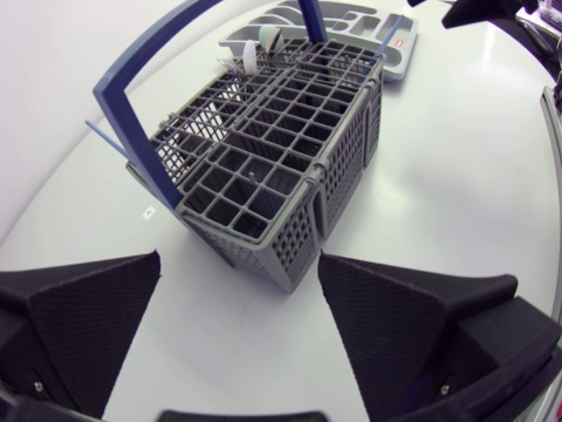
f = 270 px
1. which one is more distant the surface at [185, 287] or the surface at [295, 107]
Reply in plain English.
I'd go with the surface at [185, 287].
2. Distance of the surface at [336, 351] from the lens in cm? Reply in plain English.
It's roughly 20.2 centimetres from the lens.
3. what is distance of the surface at [405, 152] to the camera
Answer in cm. Reply in plain English.
Maybe 29.2 centimetres.
4. Estimate the distance from the camera to the surface at [280, 387]. Answer in cm. Reply in plain English.
19.2 centimetres or so.
